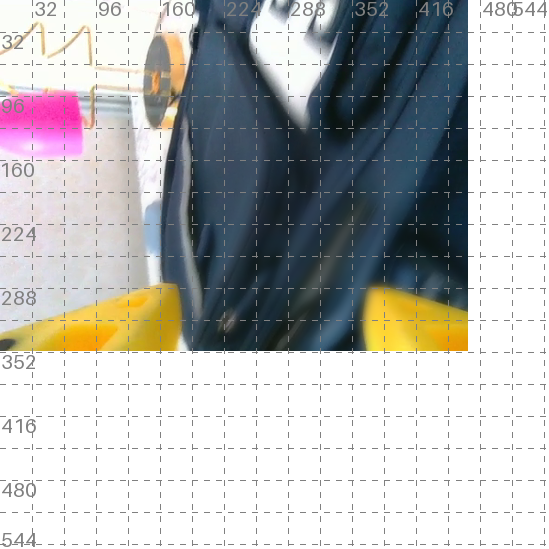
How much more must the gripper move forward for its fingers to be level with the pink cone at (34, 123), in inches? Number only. 13.2
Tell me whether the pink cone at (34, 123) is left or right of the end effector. left
